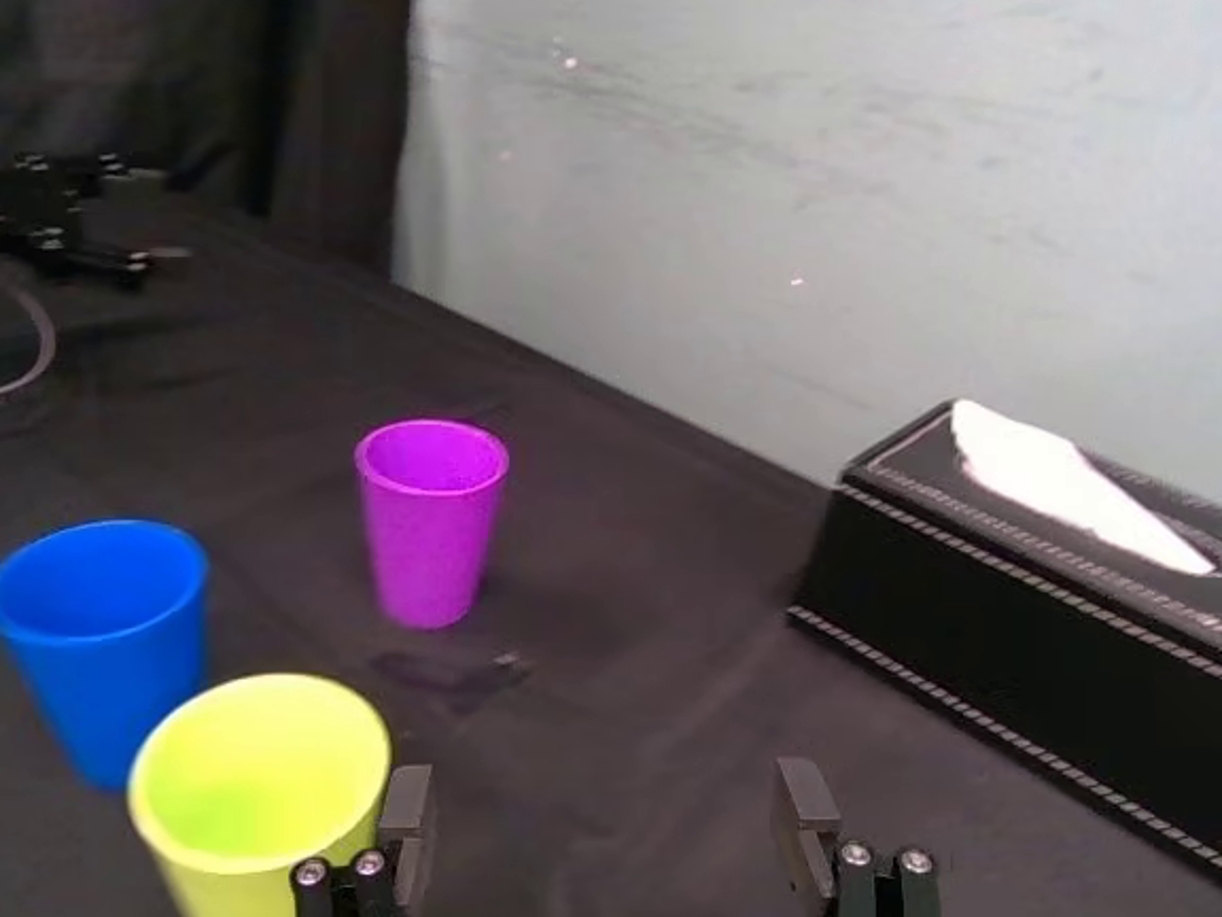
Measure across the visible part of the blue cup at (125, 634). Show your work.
Real size ≈ 6.3 cm
Edge pixels: (30, 693), (206, 585)
Apparent size = √((206 - 30)² + (693 - 585)²) = 206 px
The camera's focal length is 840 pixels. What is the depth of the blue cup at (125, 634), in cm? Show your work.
Depth = focal length × real size / apparent size = 840 × 6.3 / 206 = 25.7 cm
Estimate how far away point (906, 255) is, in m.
0.706
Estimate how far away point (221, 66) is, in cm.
86.5
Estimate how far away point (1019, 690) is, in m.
0.351
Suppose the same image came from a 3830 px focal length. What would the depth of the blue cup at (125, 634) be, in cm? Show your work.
Depth = focal length × real size / apparent size = 3830 × 6.3 / 206 = 117.1 cm
